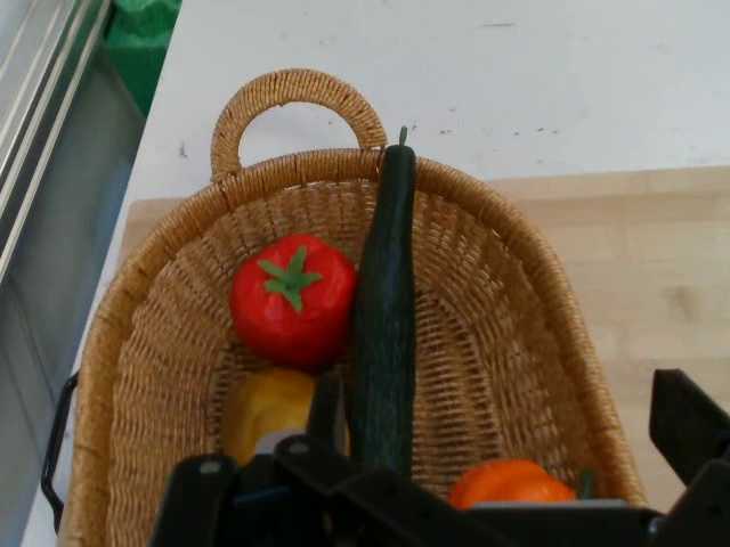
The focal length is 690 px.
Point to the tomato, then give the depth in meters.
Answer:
[292,298], 0.379 meters

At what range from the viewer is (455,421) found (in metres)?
0.398

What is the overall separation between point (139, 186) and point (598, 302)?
354 millimetres

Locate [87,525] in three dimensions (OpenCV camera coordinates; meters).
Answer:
(-0.132, 0.120, 0.331)

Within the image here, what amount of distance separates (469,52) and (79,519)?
0.452 metres

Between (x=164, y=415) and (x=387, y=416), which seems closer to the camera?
(x=387, y=416)

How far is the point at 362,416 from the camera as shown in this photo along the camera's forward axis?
1.164 ft

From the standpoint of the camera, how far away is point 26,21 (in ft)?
2.274

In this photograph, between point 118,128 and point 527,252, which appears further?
point 118,128

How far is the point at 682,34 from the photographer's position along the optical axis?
560 millimetres

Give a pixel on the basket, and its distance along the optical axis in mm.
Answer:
(537, 263), 371 mm

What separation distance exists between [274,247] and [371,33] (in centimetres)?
29.3

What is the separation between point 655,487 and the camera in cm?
37.6

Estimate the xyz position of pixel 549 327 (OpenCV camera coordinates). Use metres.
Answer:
(0.098, 0.029, 0.367)

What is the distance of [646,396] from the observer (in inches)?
15.78

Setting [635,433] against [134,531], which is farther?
[635,433]

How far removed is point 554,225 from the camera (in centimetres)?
46.7

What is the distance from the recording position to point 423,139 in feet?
1.774

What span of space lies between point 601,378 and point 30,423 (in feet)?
2.159
